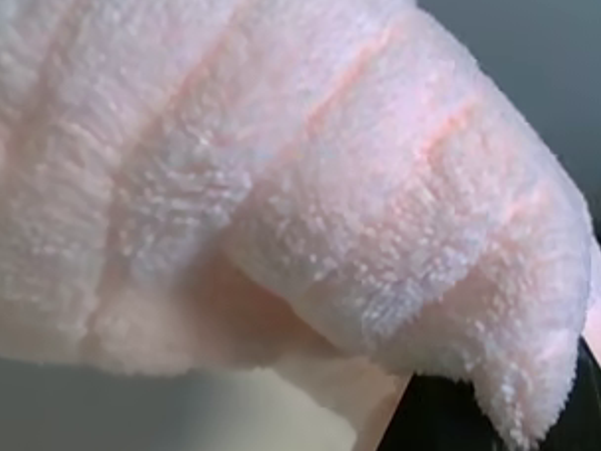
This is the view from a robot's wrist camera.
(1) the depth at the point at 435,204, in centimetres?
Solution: about 8.9 cm
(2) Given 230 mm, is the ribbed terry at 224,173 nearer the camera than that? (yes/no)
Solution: yes
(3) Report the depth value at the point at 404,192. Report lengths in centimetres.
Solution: about 9.0 cm
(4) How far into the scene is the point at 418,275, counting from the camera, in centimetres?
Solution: about 9.0 cm
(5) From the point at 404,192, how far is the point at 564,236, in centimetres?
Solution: about 2.0 cm
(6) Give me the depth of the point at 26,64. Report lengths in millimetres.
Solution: about 101 mm
